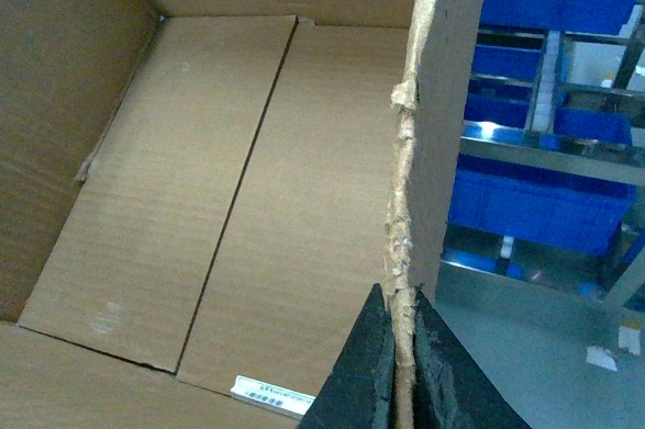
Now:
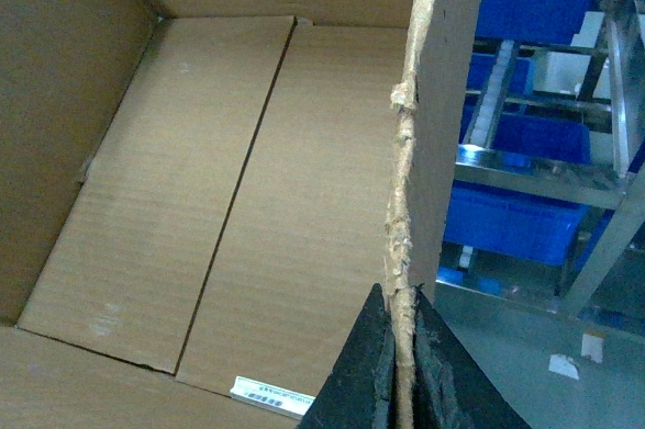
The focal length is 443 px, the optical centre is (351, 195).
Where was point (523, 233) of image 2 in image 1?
[567, 223]
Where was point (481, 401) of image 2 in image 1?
on the gripper
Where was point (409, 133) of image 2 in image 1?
moved
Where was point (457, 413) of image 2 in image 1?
on the gripper
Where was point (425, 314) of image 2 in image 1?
on the gripper
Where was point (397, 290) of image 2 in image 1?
on the gripper
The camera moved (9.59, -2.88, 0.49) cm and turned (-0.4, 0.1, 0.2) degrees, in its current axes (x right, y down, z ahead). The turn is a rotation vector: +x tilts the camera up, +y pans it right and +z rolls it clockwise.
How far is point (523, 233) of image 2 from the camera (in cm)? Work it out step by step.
Same point in image 1: (567, 223)
Lens distortion: small
With the camera's turn undone = (567, 223) rotated by (0.4, -0.1, -0.2) degrees = (566, 219)
Disparity in x = 566 − 523 = 43 px
Pixels from centre = 566 − 351 = 215 px
Depth = (focal length × move right − pixels from centre × move ahead) / disparity = (443 × 9.59 − 215 × 0.49) / 43 = (4248.37 − 105.35) / 43 = 4143.02 / 43 = 96.3 cm
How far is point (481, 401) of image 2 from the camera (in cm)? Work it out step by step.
Same point in image 1: it moves with the camera, so can't triangulate
Depth ≈ 6.6 cm
